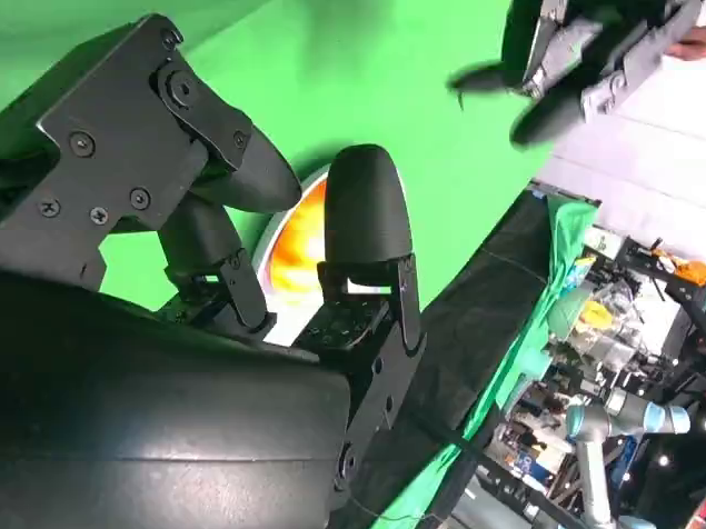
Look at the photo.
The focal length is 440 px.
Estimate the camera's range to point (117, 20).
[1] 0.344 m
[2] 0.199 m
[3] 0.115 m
2
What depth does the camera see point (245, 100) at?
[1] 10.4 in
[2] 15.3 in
1
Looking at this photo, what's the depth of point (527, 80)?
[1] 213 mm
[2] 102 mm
1
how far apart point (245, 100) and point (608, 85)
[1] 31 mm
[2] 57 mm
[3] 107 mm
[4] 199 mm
4
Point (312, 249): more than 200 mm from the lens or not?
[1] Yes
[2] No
1
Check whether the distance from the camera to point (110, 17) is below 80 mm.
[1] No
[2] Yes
1
